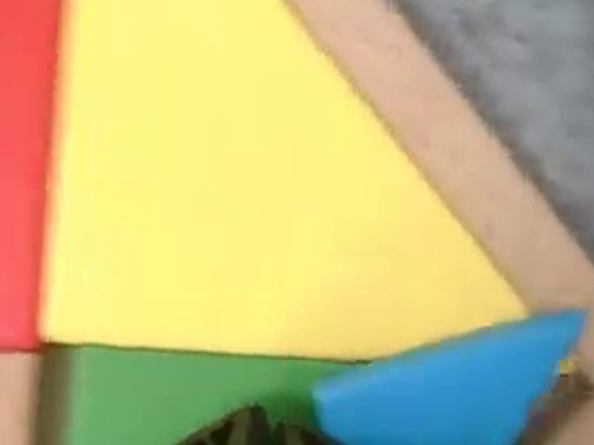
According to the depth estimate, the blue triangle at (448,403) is 122 millimeters from the camera.
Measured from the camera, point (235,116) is 123 millimeters away.
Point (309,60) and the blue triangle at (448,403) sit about 47 millimeters from each other.
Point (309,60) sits 123 millimeters from the camera.
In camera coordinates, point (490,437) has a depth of 123 millimeters.
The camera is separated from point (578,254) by 127 millimeters.
